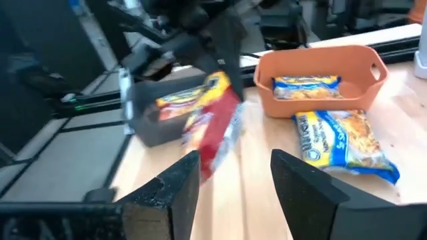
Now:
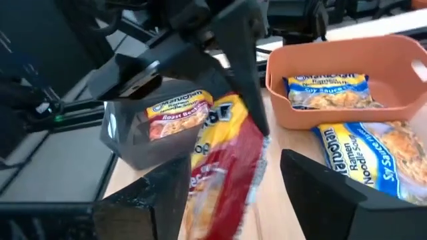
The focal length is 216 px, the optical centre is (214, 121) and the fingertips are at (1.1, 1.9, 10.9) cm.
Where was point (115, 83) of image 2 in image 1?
[144, 61]
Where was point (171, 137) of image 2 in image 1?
[178, 118]
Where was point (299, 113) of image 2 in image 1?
[280, 103]
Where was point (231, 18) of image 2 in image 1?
[221, 21]
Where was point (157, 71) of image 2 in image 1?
[170, 57]
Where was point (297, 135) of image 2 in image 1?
[279, 122]
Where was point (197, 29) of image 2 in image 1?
[200, 29]
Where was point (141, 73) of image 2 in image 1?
[160, 58]
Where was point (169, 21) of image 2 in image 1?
[181, 22]
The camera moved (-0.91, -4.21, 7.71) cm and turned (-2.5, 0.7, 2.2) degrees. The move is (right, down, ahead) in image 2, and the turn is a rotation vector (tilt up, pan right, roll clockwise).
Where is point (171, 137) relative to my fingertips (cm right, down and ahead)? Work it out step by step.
In image 1: (178, 118)
Lens distortion: small
With the camera's turn undone = (178, 118) rotated by (2.5, -0.7, -2.2) degrees = (175, 110)
Disparity in y = 110 − 137 = -27 px
Pixels from centre = 110 − 121 = -11 px
Depth = (focal length × move down − pixels from centre × move ahead) ÷ disparity = (216 × (-4.21) − (-11) × 7.71) ÷ (-27) = (-909.36 − (-84.81)) ÷ (-27) = -824.55 ÷ (-27) = 30.5 cm
Right of the camera = (x − centre x) × depth ÷ focal length = (171 − 214) × 30.5 ÷ 216 = -6.1 cm
Down from the camera = (y − centre y) × depth ÷ focal length = (137 − 121) × 30.5 ÷ 216 = 2.3 cm
Offset = (right, down, depth) − fingertips = (-6.1, 2.3, 30.5) − (1.1, 1.9, 10.9) = (-7.2, 0.4, 19.6) cm
Would closing now pinch that exact spot? no
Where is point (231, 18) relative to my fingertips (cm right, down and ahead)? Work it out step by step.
In image 1: (221, 21)
Lens distortion: small
With the camera's turn undone = (221, 21) rotated by (2.5, -0.7, -2.2) degrees = (214, 9)
Disparity in x = 214 − 231 = -17 px
Pixels from centre = 214 − 214 = 0 px
Depth = (focal length × move right − pixels from centre × move ahead) ÷ disparity = (216 × (-0.91) − 0 × 7.71) ÷ (-17) = (-196.56 − 0) ÷ (-17) = -196.56 ÷ (-17) = 11.6 cm
Right of the camera = (x − centre x) × depth ÷ focal length = (231 − 214) × 11.6 ÷ 216 = 0.9 cm
Down from the camera = (y − centre y) × depth ÷ focal length = (18 − 121) × 11.6 ÷ 216 = -5.5 cm
Offset = (right, down, depth) − fingertips = (0.9, -5.5, 11.6) − (1.1, 1.9, 10.9) = (-0.2, -7.4, 0.7) cm
Would closing now pinch that exact spot? no
